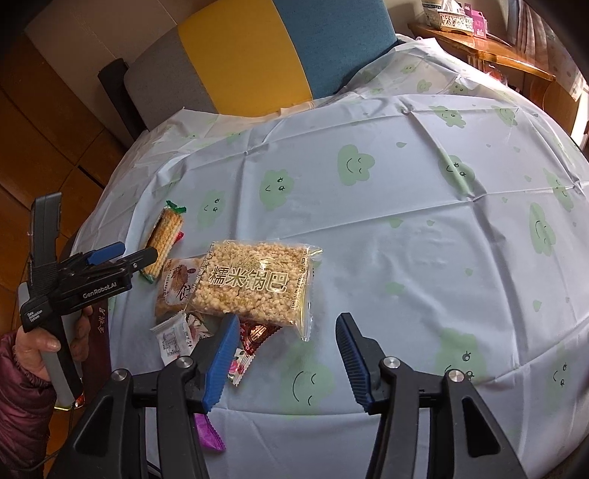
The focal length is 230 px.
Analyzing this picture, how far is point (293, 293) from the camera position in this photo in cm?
17.1

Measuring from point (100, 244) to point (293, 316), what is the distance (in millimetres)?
523

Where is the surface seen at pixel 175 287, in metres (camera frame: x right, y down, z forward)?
(-0.128, 0.049, 0.219)

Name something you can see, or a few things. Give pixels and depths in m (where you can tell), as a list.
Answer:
- puffed-rice bag (254, 283): 0.181 m
- clouded tablecloth (404, 219): 0.201 m
- red packet (254, 333): 0.179 m
- purple wrapper (210, 433): 0.133 m
- maroon sleeve (15, 399)
- small white packet (172, 335): 0.185 m

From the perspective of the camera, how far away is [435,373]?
0.413 feet

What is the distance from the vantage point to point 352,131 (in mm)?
286

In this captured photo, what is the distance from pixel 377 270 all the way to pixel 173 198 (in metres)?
0.322

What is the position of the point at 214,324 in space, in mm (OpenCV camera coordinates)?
(-77, 82, 202)

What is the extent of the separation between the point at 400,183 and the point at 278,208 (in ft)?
0.450

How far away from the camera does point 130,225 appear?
34.4 centimetres

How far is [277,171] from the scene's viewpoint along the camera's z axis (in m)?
0.289

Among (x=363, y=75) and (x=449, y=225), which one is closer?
(x=449, y=225)

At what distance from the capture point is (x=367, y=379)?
0.064 m

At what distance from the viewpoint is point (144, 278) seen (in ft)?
0.897

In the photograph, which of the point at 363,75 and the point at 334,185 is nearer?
the point at 334,185

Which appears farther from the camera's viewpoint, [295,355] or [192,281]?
[192,281]

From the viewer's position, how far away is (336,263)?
20.2cm

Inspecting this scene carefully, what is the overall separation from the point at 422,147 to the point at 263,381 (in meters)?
0.304
